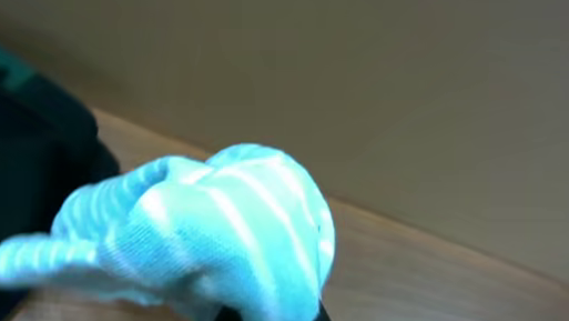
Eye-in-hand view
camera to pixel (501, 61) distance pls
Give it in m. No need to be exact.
0.24 m
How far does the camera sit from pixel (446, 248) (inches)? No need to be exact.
18 in
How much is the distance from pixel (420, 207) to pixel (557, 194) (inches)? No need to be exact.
5 in
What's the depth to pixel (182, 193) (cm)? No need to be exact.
6 cm
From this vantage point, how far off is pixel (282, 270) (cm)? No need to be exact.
6 cm
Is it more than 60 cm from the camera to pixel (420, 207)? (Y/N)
N
